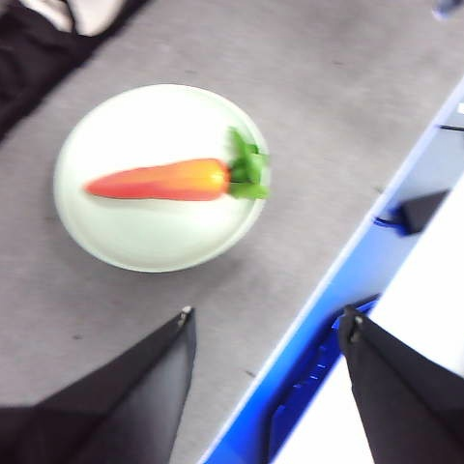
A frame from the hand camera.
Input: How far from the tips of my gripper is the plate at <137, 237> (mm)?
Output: 316
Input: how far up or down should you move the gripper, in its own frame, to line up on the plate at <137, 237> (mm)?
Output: down: 80
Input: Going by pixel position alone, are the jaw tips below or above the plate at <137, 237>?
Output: below
